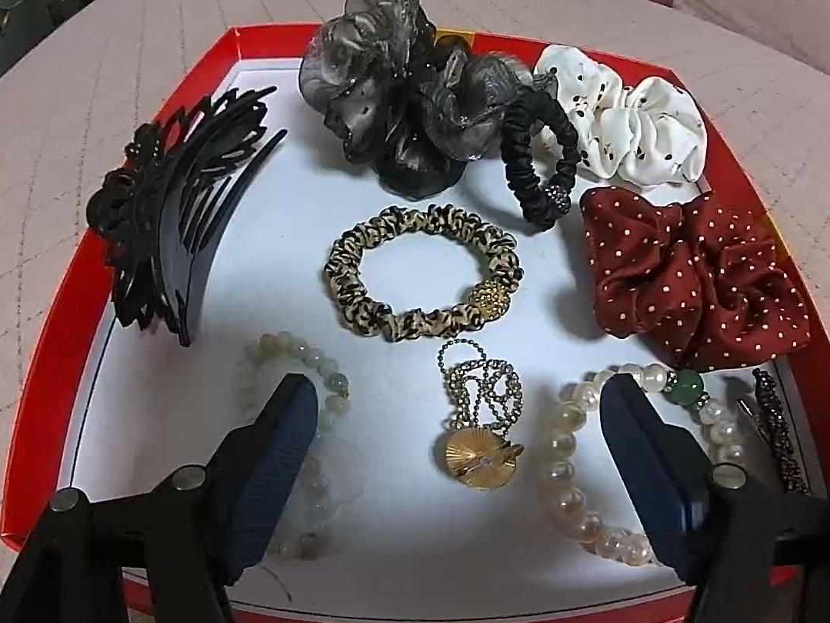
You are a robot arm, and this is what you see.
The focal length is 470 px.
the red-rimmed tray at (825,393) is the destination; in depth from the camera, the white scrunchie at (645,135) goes closer
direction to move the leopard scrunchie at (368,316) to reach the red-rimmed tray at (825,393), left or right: right
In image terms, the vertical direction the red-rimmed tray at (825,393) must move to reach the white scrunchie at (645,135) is up.
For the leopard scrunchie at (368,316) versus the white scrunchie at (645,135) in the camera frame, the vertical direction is down.
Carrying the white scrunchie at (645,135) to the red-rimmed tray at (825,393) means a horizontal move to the right in the frame.
